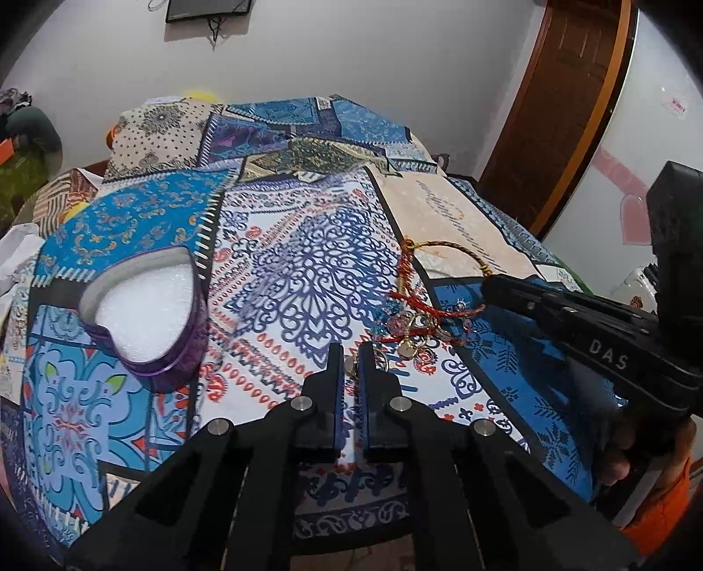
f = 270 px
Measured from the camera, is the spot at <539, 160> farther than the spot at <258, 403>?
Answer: yes
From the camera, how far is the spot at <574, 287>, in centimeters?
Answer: 24.8 cm
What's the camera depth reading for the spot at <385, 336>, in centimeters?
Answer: 14.5 cm
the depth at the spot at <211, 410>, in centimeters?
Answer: 9.9 cm
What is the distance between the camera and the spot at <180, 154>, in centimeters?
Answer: 38.9 cm
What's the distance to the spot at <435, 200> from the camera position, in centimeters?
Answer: 32.9 cm
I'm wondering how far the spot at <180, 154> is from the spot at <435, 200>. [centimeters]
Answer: 45.7 cm
